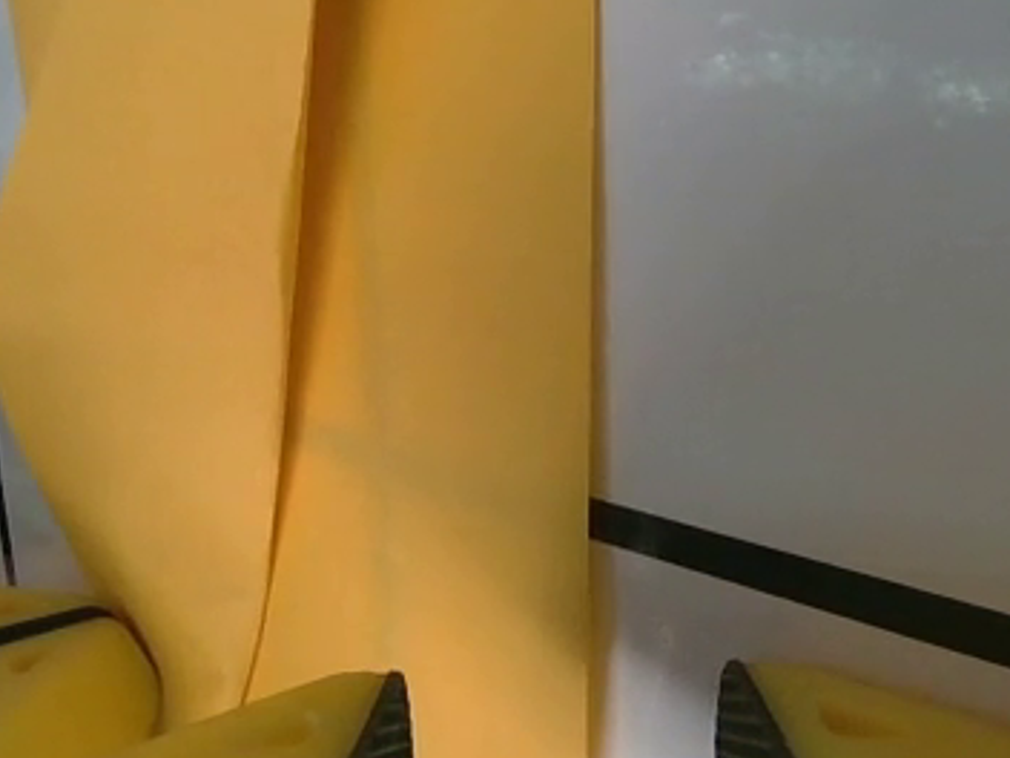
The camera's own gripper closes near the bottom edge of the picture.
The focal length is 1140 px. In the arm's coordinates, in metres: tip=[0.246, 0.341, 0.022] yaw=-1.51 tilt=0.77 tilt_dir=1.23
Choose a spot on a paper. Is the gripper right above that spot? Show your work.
Paper: at (431, 541)
Where the gripper would land: (643, 677)
Gap right in the image ≈ -0.026 m
Gap up in the image ≈ 0.007 m
Image right, in the arm's axes = (cos(yaw), sin(yaw)) = (cos(-1.51), sin(-1.51)) = (0.061, -0.998)
Image up, in the arm's axes = (-sin(yaw), cos(yaw)) = (0.998, 0.061)
Move = gap right × image right + gap up × image up = -0.026 × (0.061, -0.998) + 0.007 × (0.998, 0.061) = (0.005, 0.026) m
New position = tip + move = (0.246, 0.341) + (0.005, 0.026) = (0.251, 0.367) m
Distance to move = √(0.005² + 0.026²) = 0.026 m
Lined up (within 0.02 m)? 0.026 ≥ 0.02, so no
